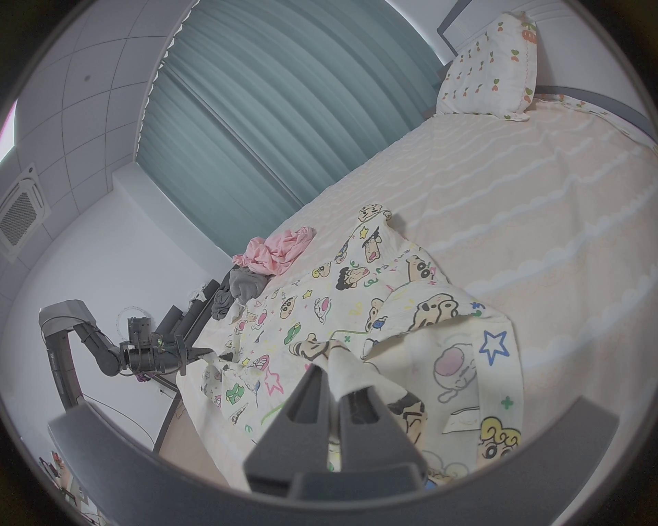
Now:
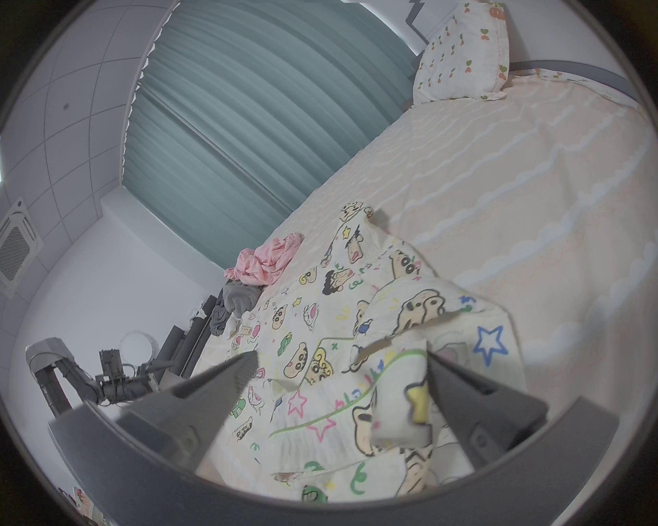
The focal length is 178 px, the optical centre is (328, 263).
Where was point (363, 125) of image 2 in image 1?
[382, 127]
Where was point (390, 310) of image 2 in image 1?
[405, 309]
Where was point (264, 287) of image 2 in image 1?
[272, 276]
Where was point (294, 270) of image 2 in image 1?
[304, 263]
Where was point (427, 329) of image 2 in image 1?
[439, 330]
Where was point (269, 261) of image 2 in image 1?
[280, 252]
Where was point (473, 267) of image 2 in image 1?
[483, 279]
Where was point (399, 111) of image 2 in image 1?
[420, 118]
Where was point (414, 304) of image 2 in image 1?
[430, 305]
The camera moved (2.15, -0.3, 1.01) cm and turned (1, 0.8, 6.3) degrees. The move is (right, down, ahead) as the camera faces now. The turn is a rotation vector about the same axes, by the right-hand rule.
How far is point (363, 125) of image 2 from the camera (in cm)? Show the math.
Same point in image 1: (382, 127)
Lens distortion: too large to triangulate
Depth by eye ≈ 113.1 cm
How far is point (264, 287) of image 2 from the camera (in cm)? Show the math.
Same point in image 1: (272, 276)
Lens distortion: small
Corrected for the turn = (272, 276) rotated by (-1, -0.8, -6.3) degrees = (271, 285)
Disparity in x = 271 - 264 = 7 px, too small to triangulate
Depth by eye ≈ 61.4 cm
